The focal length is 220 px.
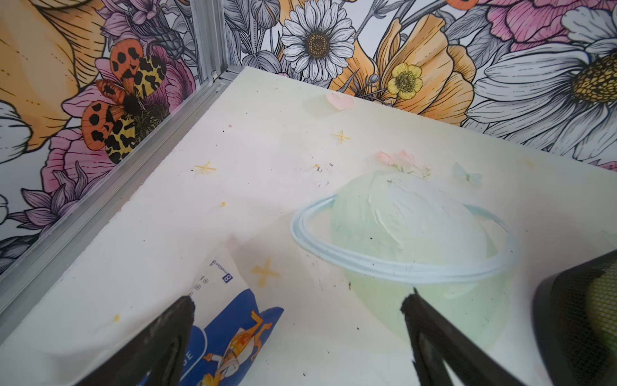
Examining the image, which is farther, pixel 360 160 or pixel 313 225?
pixel 360 160

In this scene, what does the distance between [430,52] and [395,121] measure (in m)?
0.104

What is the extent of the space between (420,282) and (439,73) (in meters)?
0.318

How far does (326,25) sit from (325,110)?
12.0 centimetres

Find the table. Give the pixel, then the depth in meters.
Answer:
(267, 201), 0.247 meters

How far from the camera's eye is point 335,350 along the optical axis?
0.544ft

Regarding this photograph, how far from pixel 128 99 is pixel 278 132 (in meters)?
0.195

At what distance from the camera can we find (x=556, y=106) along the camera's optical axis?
0.353m

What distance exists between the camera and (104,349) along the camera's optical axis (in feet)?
0.498

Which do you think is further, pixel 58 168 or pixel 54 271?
pixel 58 168

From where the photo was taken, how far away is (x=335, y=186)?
0.271m

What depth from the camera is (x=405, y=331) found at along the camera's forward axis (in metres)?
0.183

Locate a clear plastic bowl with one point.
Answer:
(416, 234)

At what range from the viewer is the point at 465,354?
0.210 feet

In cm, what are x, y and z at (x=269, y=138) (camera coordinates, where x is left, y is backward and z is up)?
(4.7, -31.7, 6.7)

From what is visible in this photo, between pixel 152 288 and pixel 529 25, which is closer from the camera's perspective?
pixel 152 288

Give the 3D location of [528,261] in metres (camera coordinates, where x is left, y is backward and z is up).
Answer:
(-0.259, -0.246, -0.080)

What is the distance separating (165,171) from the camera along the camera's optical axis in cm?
25.2

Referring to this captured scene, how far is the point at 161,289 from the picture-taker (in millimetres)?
178
